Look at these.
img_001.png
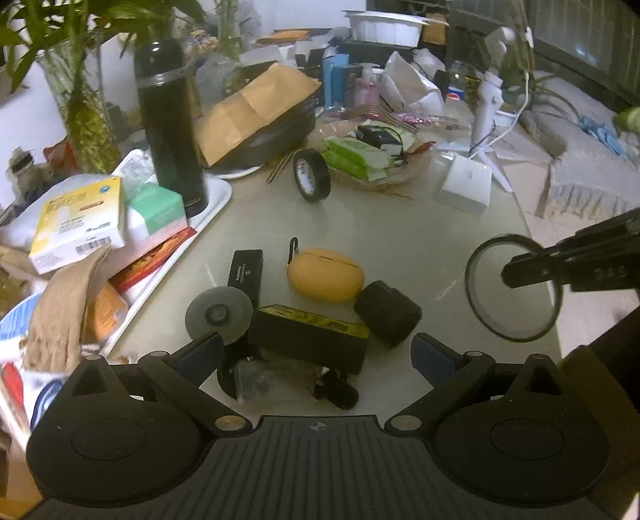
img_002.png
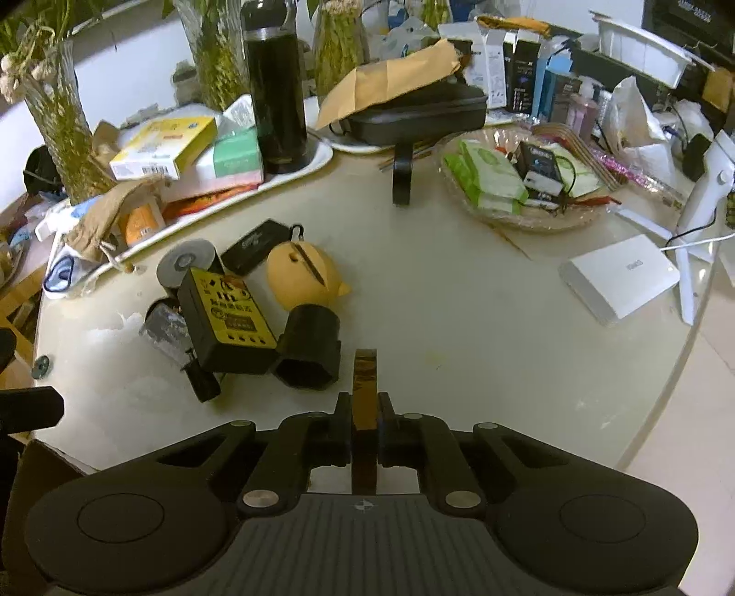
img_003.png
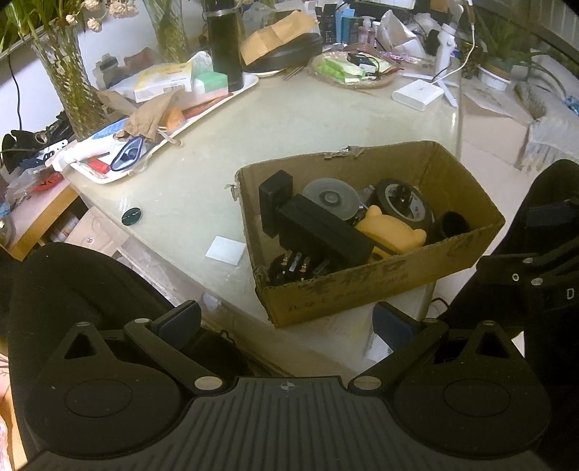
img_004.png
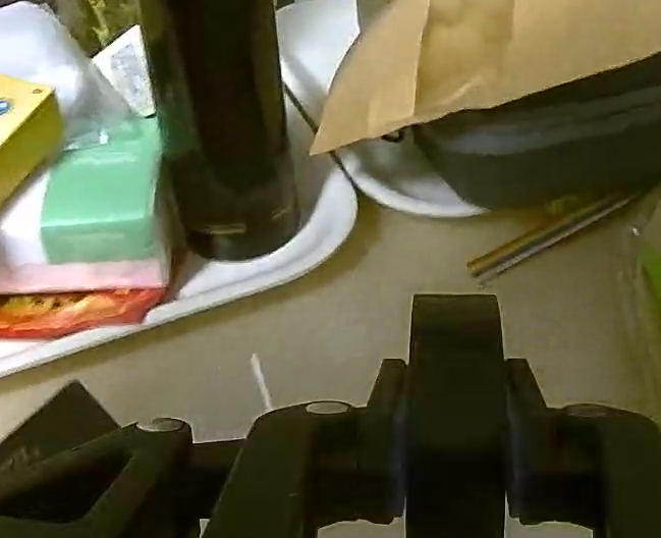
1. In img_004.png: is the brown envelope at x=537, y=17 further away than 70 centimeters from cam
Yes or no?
No.
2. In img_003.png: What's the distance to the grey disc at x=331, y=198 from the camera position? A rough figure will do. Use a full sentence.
The range from the camera to the grey disc at x=331, y=198 is 26 centimeters.
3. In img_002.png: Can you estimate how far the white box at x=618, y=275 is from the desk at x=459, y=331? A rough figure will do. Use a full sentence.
A string stretched from the desk at x=459, y=331 to the white box at x=618, y=275 would measure 18 centimeters.
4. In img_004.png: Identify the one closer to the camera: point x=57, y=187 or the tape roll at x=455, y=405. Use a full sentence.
Between point x=57, y=187 and the tape roll at x=455, y=405, the lens is nearest to the tape roll at x=455, y=405.
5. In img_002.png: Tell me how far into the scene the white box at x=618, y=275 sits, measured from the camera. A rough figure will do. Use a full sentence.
The white box at x=618, y=275 has a depth from the camera of 26 centimeters.
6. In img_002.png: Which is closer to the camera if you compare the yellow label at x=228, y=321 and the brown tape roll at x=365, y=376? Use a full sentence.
Of the yellow label at x=228, y=321 and the brown tape roll at x=365, y=376, the camera is closer to the brown tape roll.
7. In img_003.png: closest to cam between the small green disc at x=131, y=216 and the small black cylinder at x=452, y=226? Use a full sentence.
Of the two, the small green disc at x=131, y=216 and the small black cylinder at x=452, y=226, the one nearest the camera is the small black cylinder.
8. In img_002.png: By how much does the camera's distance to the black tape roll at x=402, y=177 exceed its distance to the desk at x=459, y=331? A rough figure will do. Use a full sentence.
The black tape roll at x=402, y=177 is more remote from the camera than the desk at x=459, y=331 by 5 centimeters.
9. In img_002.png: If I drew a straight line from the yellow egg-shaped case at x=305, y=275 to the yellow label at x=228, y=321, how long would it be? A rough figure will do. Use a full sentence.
Between the yellow egg-shaped case at x=305, y=275 and the yellow label at x=228, y=321, the distance is 7 centimeters.
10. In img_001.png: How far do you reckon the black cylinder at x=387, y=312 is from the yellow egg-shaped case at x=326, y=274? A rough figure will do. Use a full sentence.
The distance separating the black cylinder at x=387, y=312 and the yellow egg-shaped case at x=326, y=274 is roughly 6 centimeters.
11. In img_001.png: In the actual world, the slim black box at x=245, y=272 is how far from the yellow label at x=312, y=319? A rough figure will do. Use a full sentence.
The estimated distance from the yellow label at x=312, y=319 to the slim black box at x=245, y=272 is 11 centimeters.
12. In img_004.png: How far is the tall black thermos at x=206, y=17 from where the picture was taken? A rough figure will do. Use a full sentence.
Seen from the camera, the tall black thermos at x=206, y=17 lies at a depth of 31 centimeters.
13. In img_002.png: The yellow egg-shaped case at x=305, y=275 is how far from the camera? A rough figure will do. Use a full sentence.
Along the camera's viewing axis, the yellow egg-shaped case at x=305, y=275 is 25 centimeters out.
